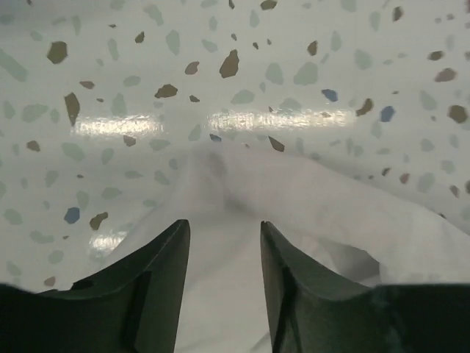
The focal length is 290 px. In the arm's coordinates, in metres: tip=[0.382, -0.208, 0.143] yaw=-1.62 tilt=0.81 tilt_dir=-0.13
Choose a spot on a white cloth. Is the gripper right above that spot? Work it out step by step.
White cloth: pixel (230, 187)
Where the gripper would land: (218, 203)
Gap right in the picture: about 0.010 m
Gap up in the picture: about 0.014 m
Picture right, in the arm's axes = (cos(yaw), sin(yaw)) = (cos(-1.62), sin(-1.62)) = (-0.049, -0.999)
Picture up, in the arm's axes = (-sin(yaw), cos(yaw)) = (0.999, -0.049)
Move = gap right * picture right + gap up * picture up = 0.010 * (-0.049, -0.999) + 0.014 * (0.999, -0.049) = (0.013, -0.011) m
Target = tip + move = (0.382, -0.208) + (0.013, -0.011) = (0.395, -0.219) m
Distance to move = sqrt(0.013^2 + (-0.011)^2) = 0.017 m
Lined up (within 0.02 m)? 0.017 < 0.02, so yes
